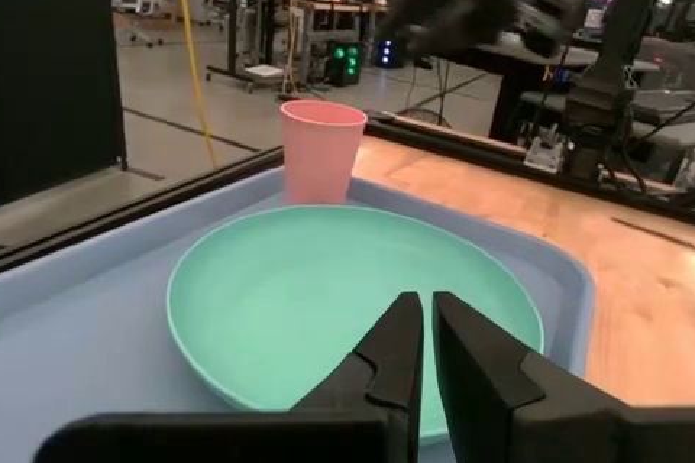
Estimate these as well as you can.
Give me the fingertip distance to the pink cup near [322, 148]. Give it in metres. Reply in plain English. That's about 0.361 metres.
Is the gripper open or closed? The gripper is nearly closed, with just a narrow gap between its fingertips.
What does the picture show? A black gripper is over a green plate on a blue tray, with a pink cup behind the plate and a workshop-like room in the background.
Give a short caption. Gripper above a tray of tableware
